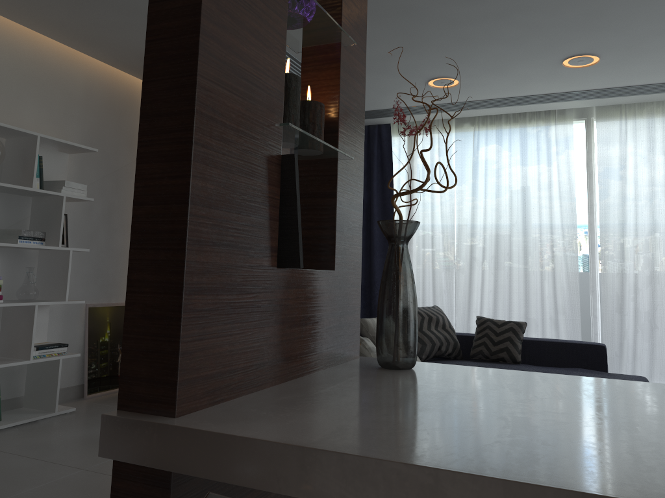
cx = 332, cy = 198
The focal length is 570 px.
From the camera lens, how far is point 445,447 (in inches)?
28.1

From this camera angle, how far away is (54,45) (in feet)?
13.7

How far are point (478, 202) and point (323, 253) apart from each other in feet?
14.7

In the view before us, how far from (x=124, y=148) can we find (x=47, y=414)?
6.94 ft

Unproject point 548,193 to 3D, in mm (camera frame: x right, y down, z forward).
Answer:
(2000, -40, 5312)

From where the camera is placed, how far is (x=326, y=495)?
0.68 m

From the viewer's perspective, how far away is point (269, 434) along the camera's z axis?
75 cm

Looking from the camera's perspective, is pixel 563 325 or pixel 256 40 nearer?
pixel 256 40

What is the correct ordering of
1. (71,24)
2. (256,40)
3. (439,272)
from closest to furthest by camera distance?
(256,40), (71,24), (439,272)

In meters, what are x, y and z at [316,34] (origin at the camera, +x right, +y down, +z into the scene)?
(-0.04, -0.39, 1.37)

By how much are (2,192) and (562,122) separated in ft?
15.3

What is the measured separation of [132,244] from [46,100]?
374 cm

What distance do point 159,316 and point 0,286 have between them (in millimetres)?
3169

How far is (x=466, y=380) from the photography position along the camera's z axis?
118cm

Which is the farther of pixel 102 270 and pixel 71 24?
pixel 102 270

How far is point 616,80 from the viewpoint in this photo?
450 centimetres

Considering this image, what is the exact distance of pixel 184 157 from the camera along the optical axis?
2.85 feet

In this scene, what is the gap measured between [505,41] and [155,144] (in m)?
3.41

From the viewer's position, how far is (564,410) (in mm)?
938

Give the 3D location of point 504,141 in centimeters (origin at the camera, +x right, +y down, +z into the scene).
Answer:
(167, -55, 558)

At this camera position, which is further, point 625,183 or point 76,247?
point 625,183

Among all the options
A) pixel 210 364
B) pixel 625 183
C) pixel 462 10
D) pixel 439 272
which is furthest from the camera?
pixel 439 272

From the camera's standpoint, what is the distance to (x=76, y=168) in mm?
4331
